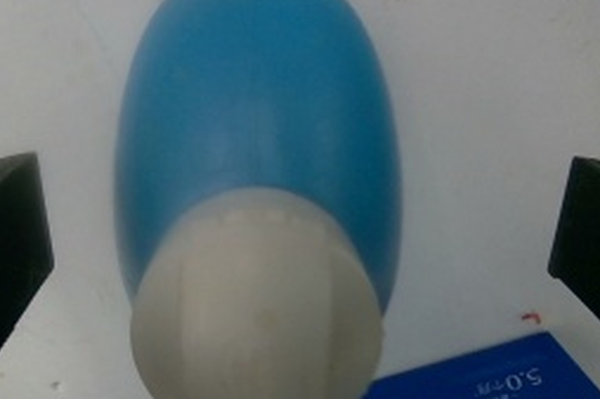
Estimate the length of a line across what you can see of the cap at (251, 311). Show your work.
Physical span ~ 3.2 cm
Endpoints: (133, 311), (379, 311)
Apparent span = 379 - 133 = 246 px
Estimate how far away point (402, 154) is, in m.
0.251
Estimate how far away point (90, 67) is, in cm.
24.3
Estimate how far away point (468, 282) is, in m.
0.269
